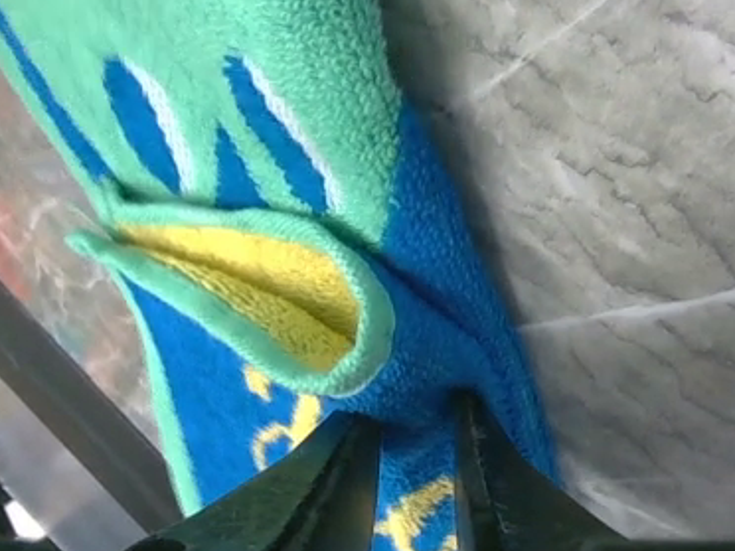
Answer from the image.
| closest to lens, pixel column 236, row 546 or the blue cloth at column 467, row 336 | pixel column 236, row 546 |
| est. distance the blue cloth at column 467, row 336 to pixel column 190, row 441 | 5.0 inches |
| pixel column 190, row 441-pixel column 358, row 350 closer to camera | pixel column 358, row 350 |
